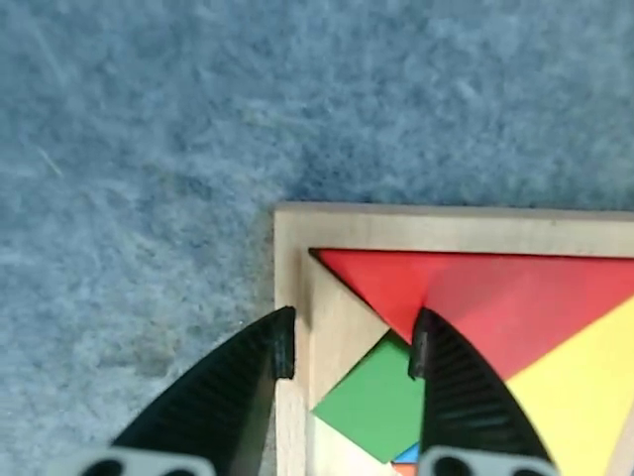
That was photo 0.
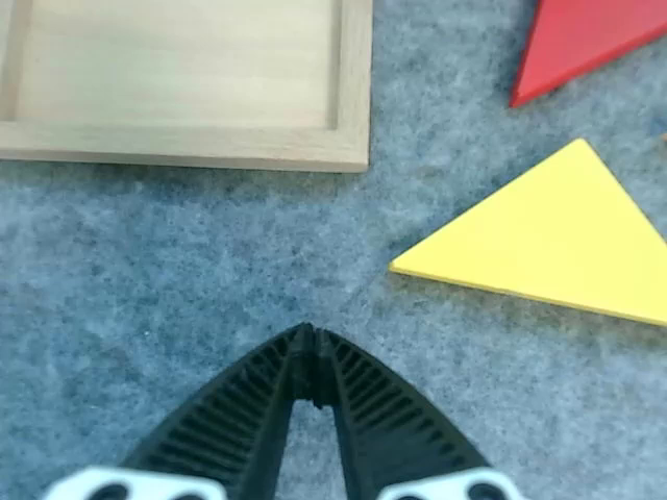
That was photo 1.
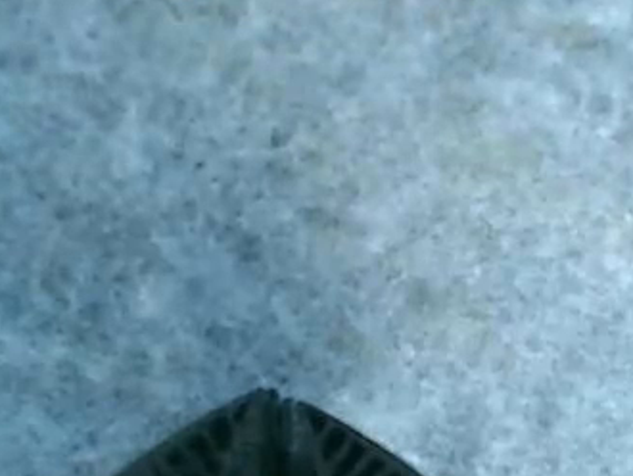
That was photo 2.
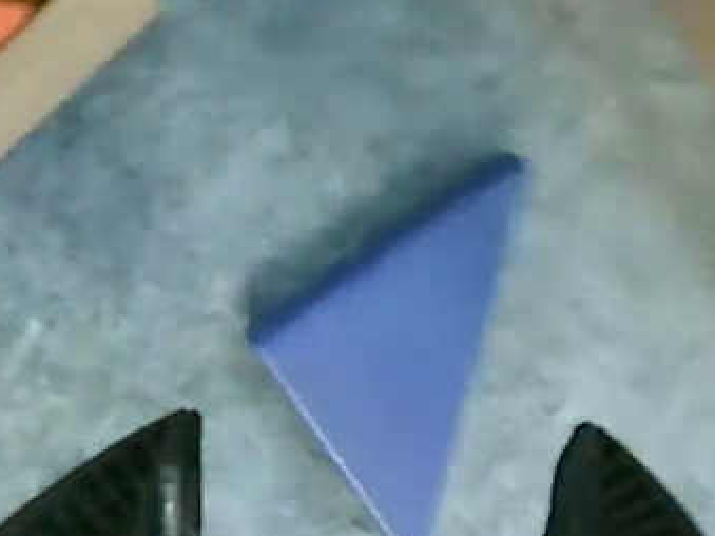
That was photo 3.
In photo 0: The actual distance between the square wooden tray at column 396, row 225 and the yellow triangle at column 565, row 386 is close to 7.7 cm.
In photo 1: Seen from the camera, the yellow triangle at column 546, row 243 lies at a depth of 13.7 cm.
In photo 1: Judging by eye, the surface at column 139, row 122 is 14.9 cm from the camera.
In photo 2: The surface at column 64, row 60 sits 12.5 cm from the camera.
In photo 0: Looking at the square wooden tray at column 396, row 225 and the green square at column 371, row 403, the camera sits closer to the square wooden tray.
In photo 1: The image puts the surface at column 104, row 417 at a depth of 13.5 cm.
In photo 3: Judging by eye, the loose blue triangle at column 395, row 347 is 14.1 cm from the camera.
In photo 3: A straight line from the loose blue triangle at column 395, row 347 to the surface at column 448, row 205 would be 2.2 cm long.
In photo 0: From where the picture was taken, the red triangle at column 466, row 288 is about 12.3 cm away.
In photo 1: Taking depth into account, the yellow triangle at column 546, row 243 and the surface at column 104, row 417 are 13.6 cm apart.
